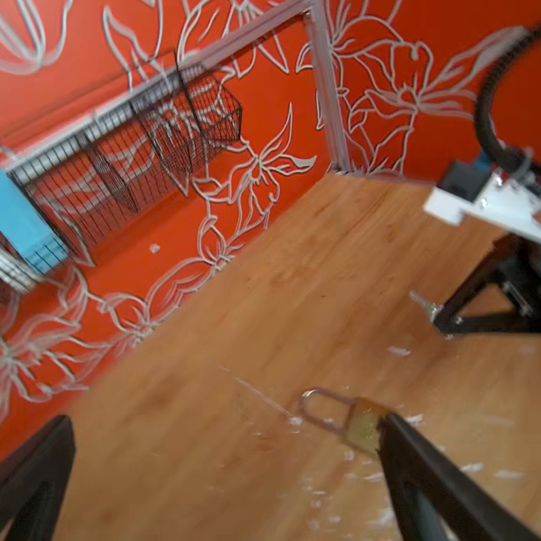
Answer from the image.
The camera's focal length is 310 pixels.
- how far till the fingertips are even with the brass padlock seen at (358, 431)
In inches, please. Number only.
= 7.7
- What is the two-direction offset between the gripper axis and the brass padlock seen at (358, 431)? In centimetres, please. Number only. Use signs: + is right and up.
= [+17.3, -28.1]
